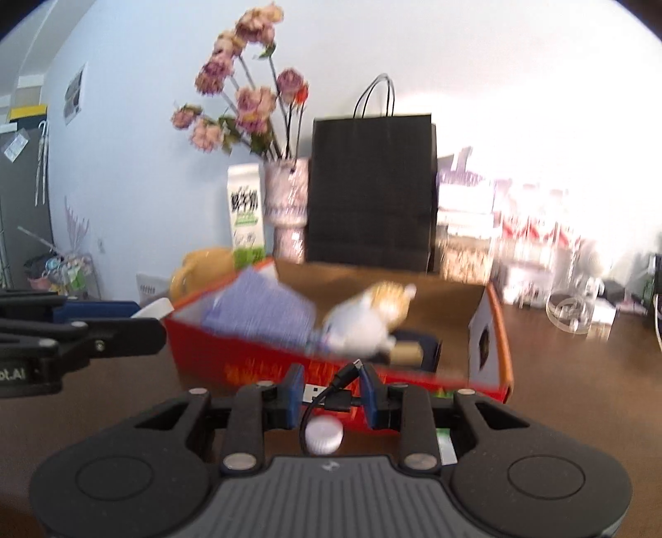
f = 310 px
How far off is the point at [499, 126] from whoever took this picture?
49.5 cm
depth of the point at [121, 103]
91.9 cm
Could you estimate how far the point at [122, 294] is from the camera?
133.0 cm
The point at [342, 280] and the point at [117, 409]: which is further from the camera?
the point at [342, 280]
